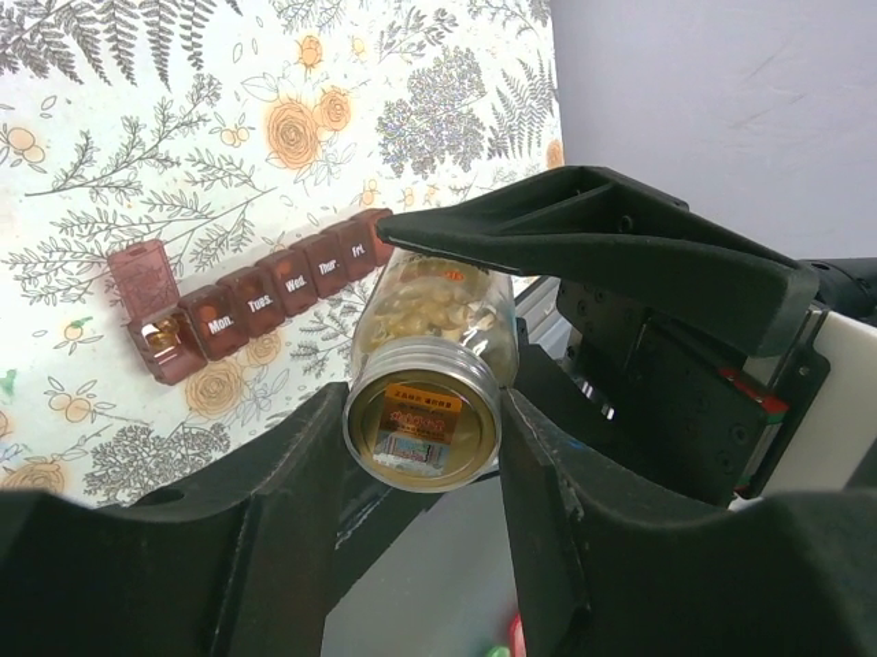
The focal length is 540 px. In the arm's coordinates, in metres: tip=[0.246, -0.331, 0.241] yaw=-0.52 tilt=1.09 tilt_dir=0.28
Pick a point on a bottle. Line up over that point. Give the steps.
Bottle: pixel (433, 352)
Spot straight below the gripper: (94, 320)
Gap right in the image: about -0.012 m (measured parallel to the ground, though from here the point appears right of the landing spot)
Gap up in the image: about 0.017 m (measured parallel to the ground, though from here the point appears below the landing spot)
Image right, in the arm's axes = (cos(yaw), sin(yaw)) = (cos(-0.52), sin(-0.52)) = (0.868, -0.497)
Image up, in the arm's axes = (-sin(yaw), cos(yaw)) = (0.497, 0.868)
Move = gap right * image right + gap up * image up = -0.012 * (0.868, -0.497) + 0.017 * (0.497, 0.868) = (-0.002, 0.021) m
Goal = tip + move = (0.246, -0.331) + (-0.002, 0.021) = (0.244, -0.310) m
Length of the move = sqrt((-0.002)^2 + 0.021^2) = 0.021 m
Lined up to begin with (within 0.02 m)? 0.021 >= 0.02, so no
